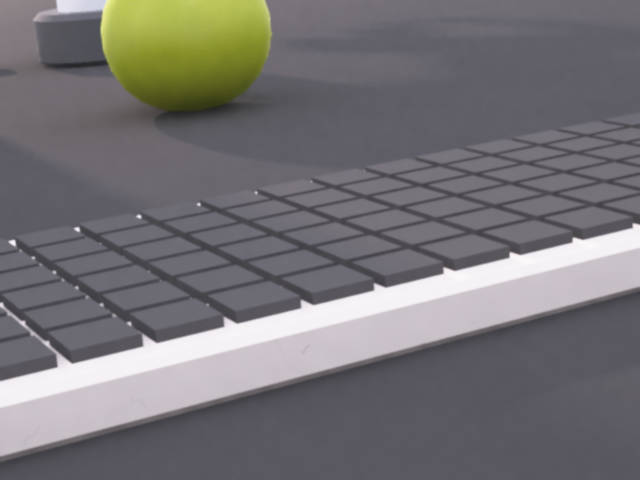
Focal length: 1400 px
<question>Give the depth of the spot at pixel (574, 213) relative to the camera.</question>
<answer>around 36.4 centimeters</answer>
<question>Please report the distance between the lens and the spot at pixel (502, 291).</question>
<answer>around 32.9 centimeters</answer>
<question>between the spot at pixel (499, 77) and the spot at pixel (220, 342) which is further from camera</question>
<answer>the spot at pixel (499, 77)</answer>
<question>What's the camera's distance to the spot at pixel (57, 350)?</question>
<answer>around 30.1 centimeters</answer>
<question>The spot at pixel (510, 325) is how far from the camera?</question>
<answer>around 33.4 centimeters</answer>
<question>camera to the spot at pixel (604, 1) distance pls</question>
<answer>around 101.8 centimeters</answer>
<question>What's the distance between the spot at pixel (604, 1) and the spot at pixel (510, 325)?</question>
<answer>around 72.8 centimeters</answer>
